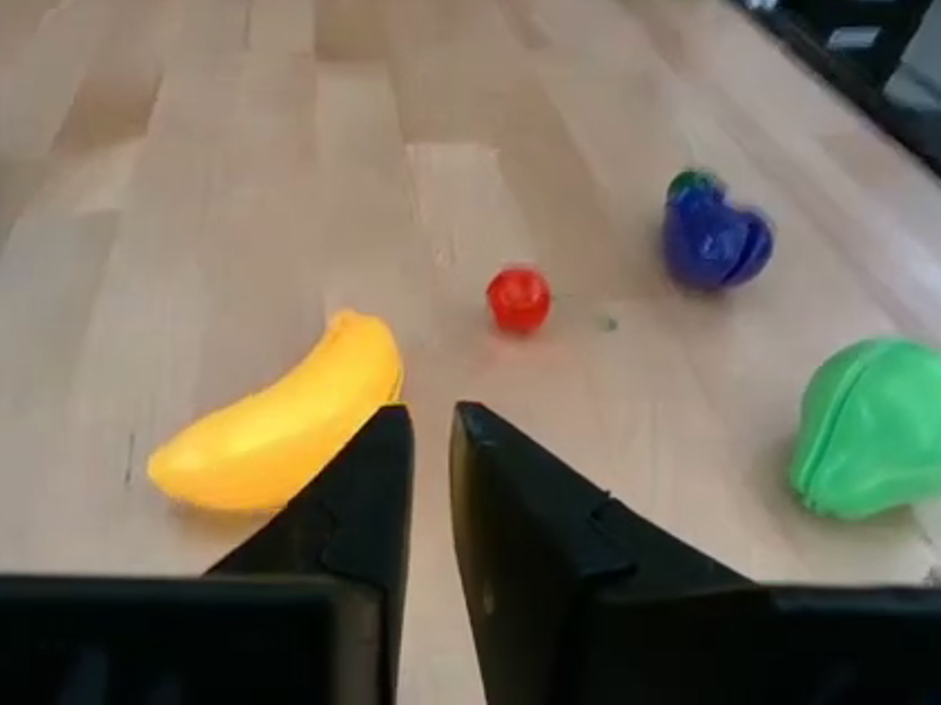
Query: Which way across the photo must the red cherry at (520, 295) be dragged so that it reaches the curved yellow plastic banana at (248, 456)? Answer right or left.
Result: left
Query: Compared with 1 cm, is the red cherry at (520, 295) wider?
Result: yes
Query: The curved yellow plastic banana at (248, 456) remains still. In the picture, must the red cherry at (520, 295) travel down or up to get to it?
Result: down
